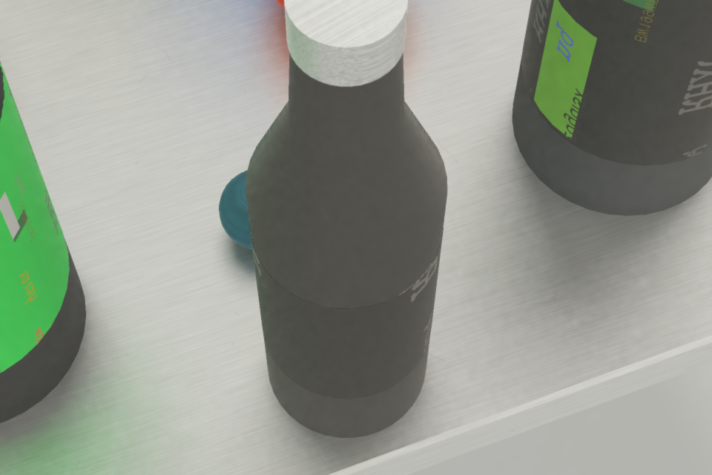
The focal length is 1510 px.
Which is at a greater distance from the camera, the spot at column 50, row 285 or the bottle at column 346, row 223? Reply in plain English. Between the spot at column 50, row 285 and the bottle at column 346, row 223, the object deeper in the scene is the spot at column 50, row 285.
Which is closer to where the photo was taken from, the spot at column 364, row 323 or the spot at column 44, row 165? Reply in plain English. For the spot at column 364, row 323 versus the spot at column 44, row 165, closer to the camera is the spot at column 364, row 323.
Where along the depth axis is the spot at column 460, row 471, counting from the camera? No need to be exact. Reply in plain English. The depth of the spot at column 460, row 471 is 1.36 meters.
So how far away from us is the spot at column 482, row 127 in this picture? No need to be exact. Reply in plain English. The camera is separated from the spot at column 482, row 127 by 0.62 meters.
Estimate the real-world distance between the spot at column 445, row 291 and the bottle at column 346, row 223. No need to be exact. Reply in plain English. The distance separating the spot at column 445, row 291 and the bottle at column 346, row 223 is roughly 0.17 meters.
What's the straight distance from the spot at column 44, row 165 over to the spot at column 364, row 323? No need to be exact. Reply in plain English. The distance separating the spot at column 44, row 165 and the spot at column 364, row 323 is roughly 0.20 meters.
I need to know: is the spot at column 445, row 291 over 1 meter from the camera? No
What's the camera depth reading for the spot at column 141, row 69? No need to be exact. Reply in plain English. In this image, the depth of the spot at column 141, row 69 is roughly 0.63 meters.
